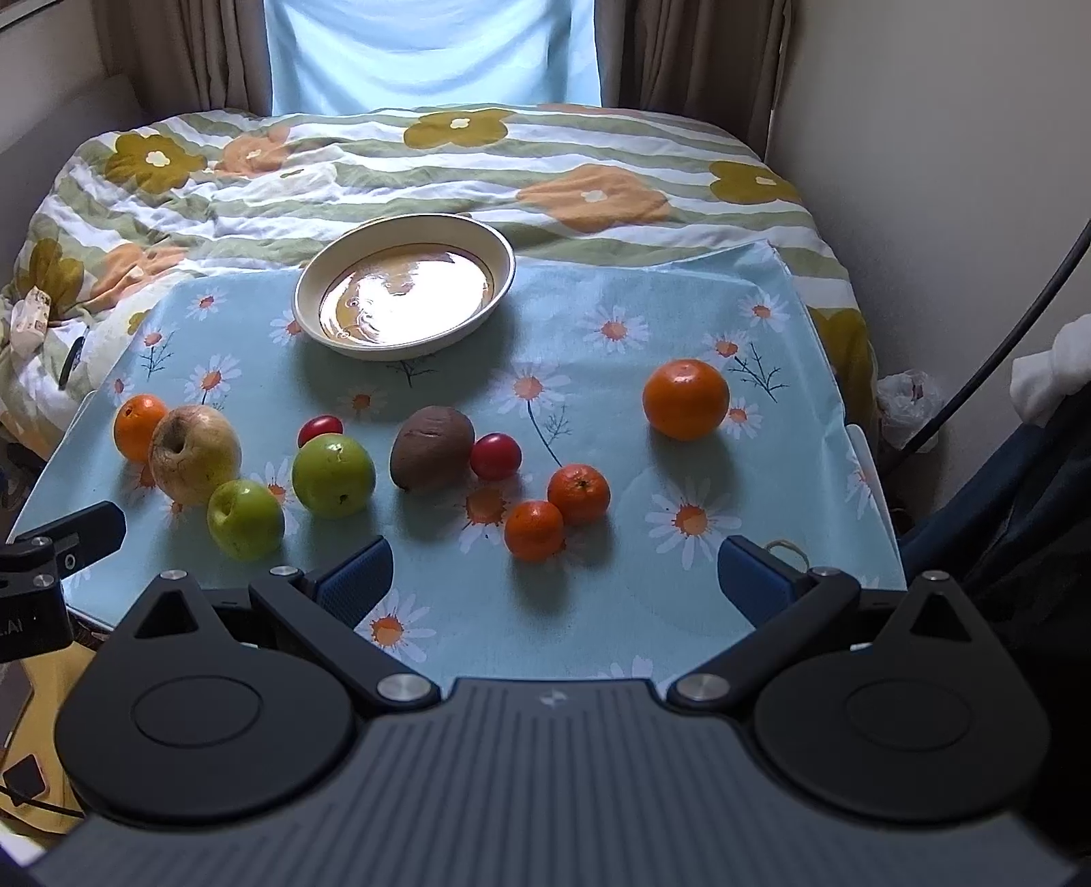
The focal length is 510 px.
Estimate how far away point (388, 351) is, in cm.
36.4
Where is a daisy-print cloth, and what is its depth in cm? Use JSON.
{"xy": [631, 602], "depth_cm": 28.7}
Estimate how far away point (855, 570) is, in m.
0.279
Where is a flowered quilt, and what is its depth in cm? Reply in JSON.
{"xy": [191, 195], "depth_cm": 93.9}
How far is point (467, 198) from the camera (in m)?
0.908
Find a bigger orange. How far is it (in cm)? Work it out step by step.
Location: (687, 396)
Opposite edges: (642, 399), (728, 399)
Span in the image = 728 − 642 = 86 px
Physical span ≈ 6.0 cm
Distance from the camera = focal length × physical span / span in the image = 510 × 6.0 / 86 = 35.6 cm
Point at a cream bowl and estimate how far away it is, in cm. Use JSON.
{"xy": [373, 297], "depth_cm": 43.8}
